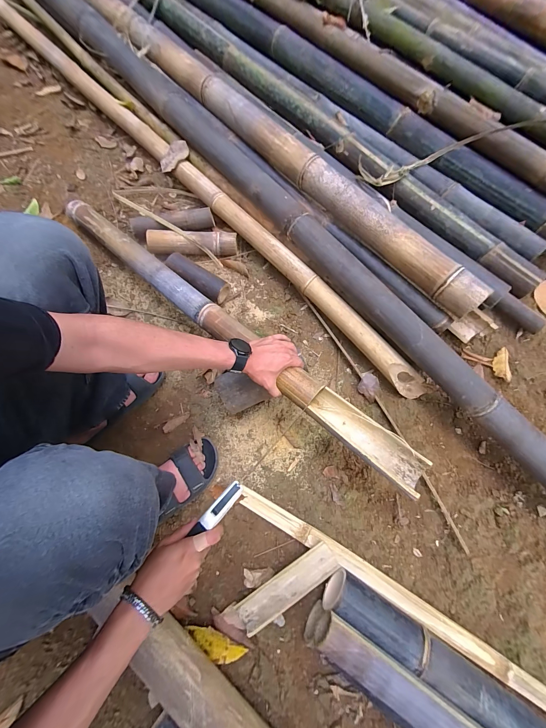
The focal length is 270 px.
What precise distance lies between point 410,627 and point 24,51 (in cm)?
227.4

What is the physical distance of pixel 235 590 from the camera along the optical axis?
583 millimetres

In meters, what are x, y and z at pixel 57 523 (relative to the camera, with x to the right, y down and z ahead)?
(-0.156, 0.115, 0.194)

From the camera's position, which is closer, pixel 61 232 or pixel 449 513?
pixel 61 232

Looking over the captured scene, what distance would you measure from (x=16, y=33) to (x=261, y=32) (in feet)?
3.397

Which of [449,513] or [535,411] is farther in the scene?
[535,411]

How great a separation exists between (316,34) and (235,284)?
89.9cm

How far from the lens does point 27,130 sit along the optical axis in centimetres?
94.9

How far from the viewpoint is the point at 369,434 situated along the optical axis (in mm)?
528

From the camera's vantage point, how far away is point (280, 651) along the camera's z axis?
0.554 metres

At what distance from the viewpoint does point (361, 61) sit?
873 mm

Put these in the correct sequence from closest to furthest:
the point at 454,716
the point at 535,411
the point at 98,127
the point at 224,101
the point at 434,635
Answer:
the point at 454,716 < the point at 434,635 < the point at 535,411 < the point at 224,101 < the point at 98,127

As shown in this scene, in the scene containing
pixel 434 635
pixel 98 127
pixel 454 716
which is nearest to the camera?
pixel 454 716

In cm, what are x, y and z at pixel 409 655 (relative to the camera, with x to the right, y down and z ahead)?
(24.6, 52.7, 48.6)

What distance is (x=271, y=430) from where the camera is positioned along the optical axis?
0.669 metres

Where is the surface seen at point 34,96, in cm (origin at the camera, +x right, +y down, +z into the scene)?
(-90.5, -101.9, 102.3)

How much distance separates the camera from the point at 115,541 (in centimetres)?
22.1

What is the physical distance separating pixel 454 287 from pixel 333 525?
62.3 cm

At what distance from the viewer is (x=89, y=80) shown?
98.2cm

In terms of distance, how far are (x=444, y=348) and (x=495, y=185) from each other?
0.584 meters

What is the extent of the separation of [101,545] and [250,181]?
2.722 ft

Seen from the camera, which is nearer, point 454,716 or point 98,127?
point 454,716

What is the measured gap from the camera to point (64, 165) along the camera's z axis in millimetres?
905
